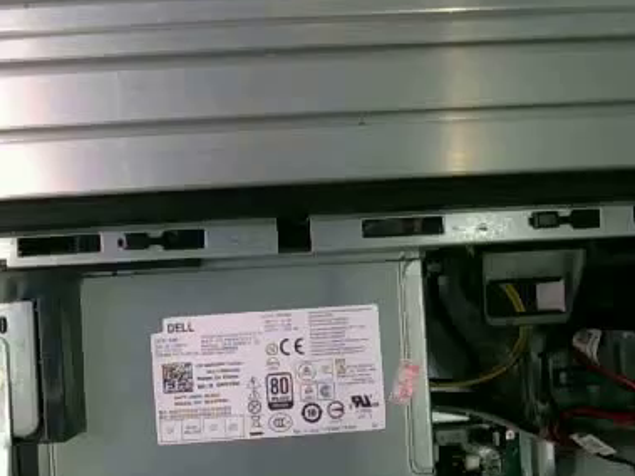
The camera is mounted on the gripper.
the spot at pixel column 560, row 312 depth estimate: 24.3 centimeters
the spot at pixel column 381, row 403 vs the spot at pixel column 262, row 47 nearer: The spot at pixel column 381, row 403
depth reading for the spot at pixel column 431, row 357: 38.6 centimeters
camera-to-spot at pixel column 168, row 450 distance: 21.4 centimeters
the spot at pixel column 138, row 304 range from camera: 21.8 centimeters
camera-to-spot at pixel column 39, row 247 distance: 20.6 centimeters
